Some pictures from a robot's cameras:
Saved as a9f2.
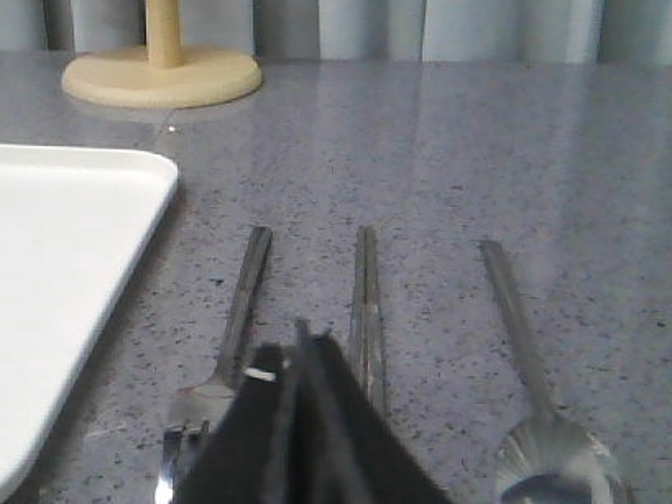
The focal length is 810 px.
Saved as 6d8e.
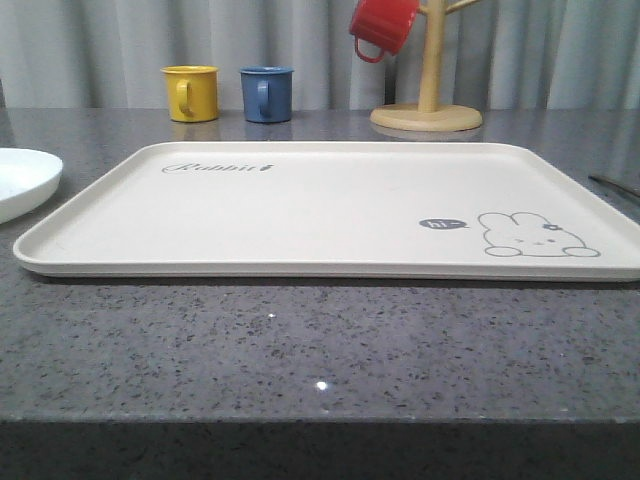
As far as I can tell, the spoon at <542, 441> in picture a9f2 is 259 millimetres from the camera.
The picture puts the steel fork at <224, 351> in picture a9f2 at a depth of 285 millimetres.
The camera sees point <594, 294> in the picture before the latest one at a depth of 342 millimetres.
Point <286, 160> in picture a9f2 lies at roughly 470 millimetres from the camera.
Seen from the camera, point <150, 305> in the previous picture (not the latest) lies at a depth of 319 millimetres.
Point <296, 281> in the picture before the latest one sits 342 millimetres from the camera.
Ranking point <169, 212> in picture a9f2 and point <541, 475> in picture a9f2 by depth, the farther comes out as point <169, 212> in picture a9f2.
